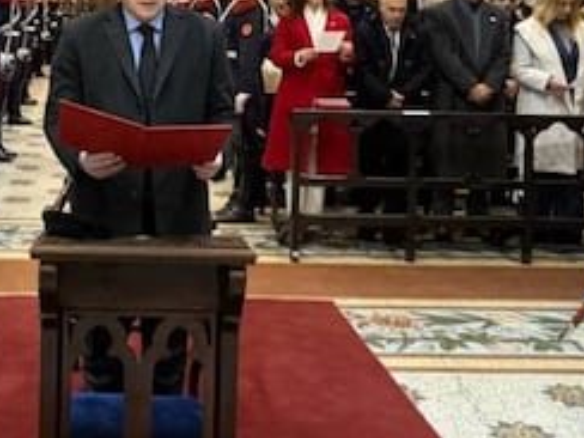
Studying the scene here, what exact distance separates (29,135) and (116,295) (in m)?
12.6

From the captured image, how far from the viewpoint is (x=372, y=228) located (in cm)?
825

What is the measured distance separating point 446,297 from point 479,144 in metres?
1.63

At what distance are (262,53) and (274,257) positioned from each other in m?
1.80

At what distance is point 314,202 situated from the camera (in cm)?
913

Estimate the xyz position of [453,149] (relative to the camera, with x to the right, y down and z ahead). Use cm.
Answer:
(93, -41, 845)

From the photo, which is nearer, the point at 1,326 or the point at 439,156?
the point at 1,326

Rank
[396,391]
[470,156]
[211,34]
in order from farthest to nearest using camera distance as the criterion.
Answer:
[470,156], [396,391], [211,34]

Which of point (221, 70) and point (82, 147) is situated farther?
point (221, 70)

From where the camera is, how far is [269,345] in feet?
18.5

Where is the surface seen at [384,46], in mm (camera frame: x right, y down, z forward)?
(563, -1071, 8953)

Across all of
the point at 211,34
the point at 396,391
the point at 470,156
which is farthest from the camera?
the point at 470,156

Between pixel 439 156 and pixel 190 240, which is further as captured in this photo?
pixel 439 156

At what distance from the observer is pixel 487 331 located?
6267mm

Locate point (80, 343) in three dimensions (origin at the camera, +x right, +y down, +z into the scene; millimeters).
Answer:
(-489, 288, 3266)

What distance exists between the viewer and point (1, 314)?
5962 mm

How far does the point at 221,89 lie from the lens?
4.01 meters

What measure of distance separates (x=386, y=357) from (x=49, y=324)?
2.66 metres

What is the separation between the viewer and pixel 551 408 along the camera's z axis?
5113mm

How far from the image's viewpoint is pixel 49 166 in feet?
41.2

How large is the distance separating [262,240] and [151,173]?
4.84 metres

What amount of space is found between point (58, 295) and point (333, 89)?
5768mm

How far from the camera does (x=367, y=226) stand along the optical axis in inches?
310
